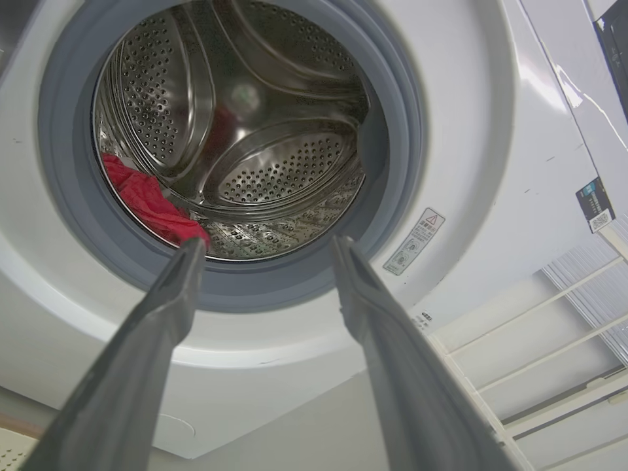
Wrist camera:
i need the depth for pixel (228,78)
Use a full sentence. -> Pixel (228,78) is at a depth of 57 centimetres.
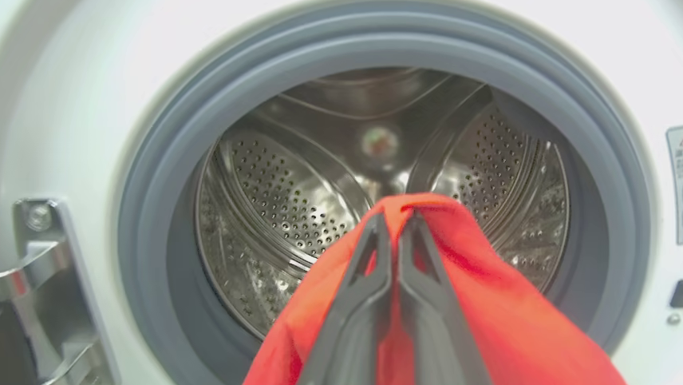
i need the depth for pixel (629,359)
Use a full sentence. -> Pixel (629,359) is at a depth of 26 centimetres.
